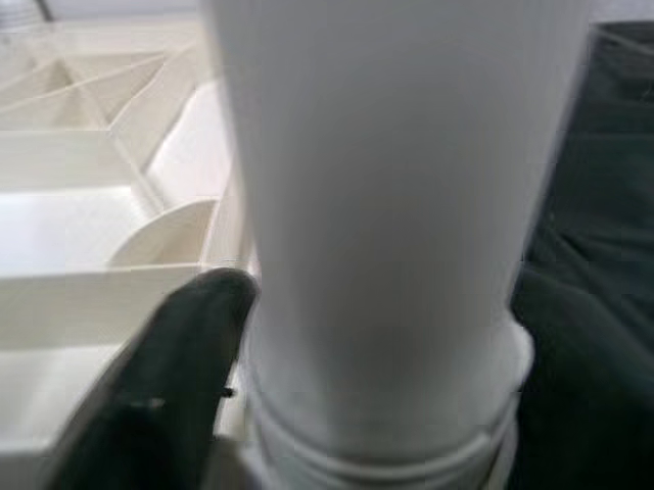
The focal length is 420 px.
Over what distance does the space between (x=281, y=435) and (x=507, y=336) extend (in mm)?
36

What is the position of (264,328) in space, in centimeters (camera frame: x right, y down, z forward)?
(-1.0, 1.4, 6.5)

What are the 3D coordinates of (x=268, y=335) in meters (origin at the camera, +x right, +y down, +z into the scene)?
(-0.009, 0.015, 0.064)

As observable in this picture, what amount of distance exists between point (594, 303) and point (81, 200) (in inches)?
8.57

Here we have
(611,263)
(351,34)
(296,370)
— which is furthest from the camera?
(611,263)

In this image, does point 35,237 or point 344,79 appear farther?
point 35,237

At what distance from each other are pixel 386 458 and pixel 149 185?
18.7 cm

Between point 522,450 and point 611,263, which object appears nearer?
point 522,450

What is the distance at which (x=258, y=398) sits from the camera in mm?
66

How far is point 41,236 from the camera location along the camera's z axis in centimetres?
18.6

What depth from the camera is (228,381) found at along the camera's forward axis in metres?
0.07

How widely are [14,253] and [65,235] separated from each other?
0.02 m

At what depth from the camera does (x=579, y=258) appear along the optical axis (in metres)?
0.14

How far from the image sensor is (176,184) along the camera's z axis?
20.3cm

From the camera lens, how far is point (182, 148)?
236 mm

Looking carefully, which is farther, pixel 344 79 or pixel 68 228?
pixel 68 228

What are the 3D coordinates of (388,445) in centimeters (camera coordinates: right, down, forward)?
(0.8, 2.8, 5.6)

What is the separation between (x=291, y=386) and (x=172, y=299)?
0.03 meters

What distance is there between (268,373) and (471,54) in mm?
52

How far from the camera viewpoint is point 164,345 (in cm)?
6.2

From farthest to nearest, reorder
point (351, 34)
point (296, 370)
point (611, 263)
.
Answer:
point (611, 263) → point (296, 370) → point (351, 34)

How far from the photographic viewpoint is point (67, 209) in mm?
200

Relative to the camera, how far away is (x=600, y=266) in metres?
0.14
